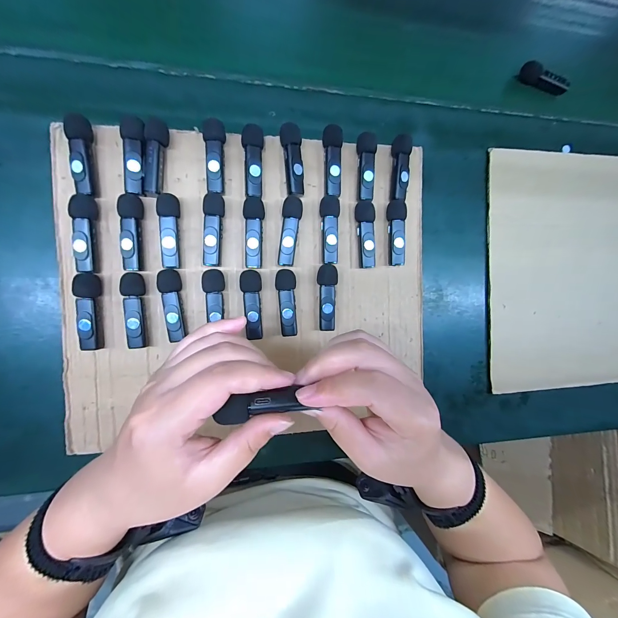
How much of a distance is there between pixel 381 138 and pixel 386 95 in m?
0.067

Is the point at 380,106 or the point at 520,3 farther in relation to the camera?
the point at 520,3

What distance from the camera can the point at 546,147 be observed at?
14.54 inches

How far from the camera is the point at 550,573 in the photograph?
26.4 centimetres

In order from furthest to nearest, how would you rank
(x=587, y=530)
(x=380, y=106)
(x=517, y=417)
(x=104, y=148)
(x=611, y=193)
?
(x=587, y=530) > (x=611, y=193) > (x=517, y=417) > (x=380, y=106) > (x=104, y=148)

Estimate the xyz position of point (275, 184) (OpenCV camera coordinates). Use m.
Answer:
(-0.033, -0.122, 0.284)

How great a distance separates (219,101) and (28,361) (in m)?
0.318

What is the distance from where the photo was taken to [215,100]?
0.300 metres

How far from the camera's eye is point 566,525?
59.6cm

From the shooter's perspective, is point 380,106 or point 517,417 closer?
point 380,106

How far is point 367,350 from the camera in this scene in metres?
0.174

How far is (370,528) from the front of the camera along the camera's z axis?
0.765 ft

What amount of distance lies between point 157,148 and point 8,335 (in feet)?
0.725

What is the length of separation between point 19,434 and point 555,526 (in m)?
0.927

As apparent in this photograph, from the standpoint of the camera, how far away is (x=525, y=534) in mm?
274

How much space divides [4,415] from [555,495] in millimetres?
921

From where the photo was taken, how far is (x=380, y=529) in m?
0.236

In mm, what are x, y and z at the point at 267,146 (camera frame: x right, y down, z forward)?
(-41, -158, 282)

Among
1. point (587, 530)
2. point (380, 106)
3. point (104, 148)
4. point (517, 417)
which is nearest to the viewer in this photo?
point (104, 148)

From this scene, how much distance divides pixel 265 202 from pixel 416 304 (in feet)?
0.624

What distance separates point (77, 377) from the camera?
10.25 inches

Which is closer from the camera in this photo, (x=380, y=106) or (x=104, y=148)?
(x=104, y=148)

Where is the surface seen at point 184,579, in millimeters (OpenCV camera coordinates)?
(-82, 179, 192)
